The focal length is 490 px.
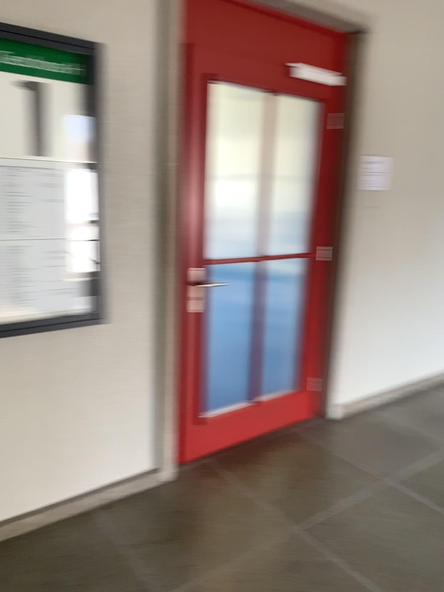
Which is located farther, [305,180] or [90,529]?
[305,180]

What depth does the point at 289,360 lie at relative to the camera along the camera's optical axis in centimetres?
314

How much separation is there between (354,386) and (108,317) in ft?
6.68

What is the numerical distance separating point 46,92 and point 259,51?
1.20 m

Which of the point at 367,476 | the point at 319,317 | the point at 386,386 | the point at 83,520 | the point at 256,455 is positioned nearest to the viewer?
the point at 83,520

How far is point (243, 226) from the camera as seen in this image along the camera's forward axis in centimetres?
268

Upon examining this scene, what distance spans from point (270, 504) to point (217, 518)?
0.28 meters

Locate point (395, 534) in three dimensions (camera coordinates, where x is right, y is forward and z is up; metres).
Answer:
(0.77, 2.19, -1.06)

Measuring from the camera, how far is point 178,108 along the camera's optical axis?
2299 mm

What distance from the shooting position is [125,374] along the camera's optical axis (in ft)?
7.70

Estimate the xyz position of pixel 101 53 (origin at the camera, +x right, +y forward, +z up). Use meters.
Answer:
(-0.49, 1.99, 0.97)

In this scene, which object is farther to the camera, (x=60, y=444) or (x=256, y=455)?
(x=256, y=455)

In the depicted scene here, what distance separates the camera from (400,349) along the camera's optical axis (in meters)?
3.72

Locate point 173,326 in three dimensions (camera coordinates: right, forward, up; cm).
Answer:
(-25, 247, -16)

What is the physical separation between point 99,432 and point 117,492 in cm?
32

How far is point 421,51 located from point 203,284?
6.73 feet

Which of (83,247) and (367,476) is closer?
(83,247)

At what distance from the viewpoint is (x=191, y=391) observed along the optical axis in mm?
2652

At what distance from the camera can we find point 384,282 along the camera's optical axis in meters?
3.46

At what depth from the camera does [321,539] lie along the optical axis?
7.03 ft

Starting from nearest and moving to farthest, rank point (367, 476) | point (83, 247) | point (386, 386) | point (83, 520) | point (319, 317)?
point (83, 247) < point (83, 520) < point (367, 476) < point (319, 317) < point (386, 386)

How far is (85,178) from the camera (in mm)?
2021

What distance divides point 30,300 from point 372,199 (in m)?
2.25
